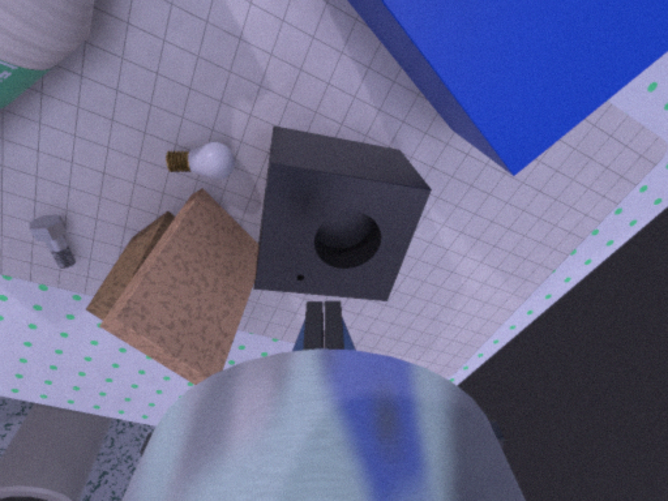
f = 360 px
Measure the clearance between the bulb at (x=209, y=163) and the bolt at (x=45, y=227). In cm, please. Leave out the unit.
7.7

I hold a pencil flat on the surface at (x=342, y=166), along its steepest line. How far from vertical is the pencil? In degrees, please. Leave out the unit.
0

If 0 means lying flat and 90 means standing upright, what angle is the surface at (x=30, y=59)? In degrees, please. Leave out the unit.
67

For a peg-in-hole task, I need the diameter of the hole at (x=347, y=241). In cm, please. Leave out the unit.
3.5

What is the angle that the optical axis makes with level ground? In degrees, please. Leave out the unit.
55

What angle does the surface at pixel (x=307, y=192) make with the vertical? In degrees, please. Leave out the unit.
90

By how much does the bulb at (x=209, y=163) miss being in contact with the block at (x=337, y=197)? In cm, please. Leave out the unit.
1.8

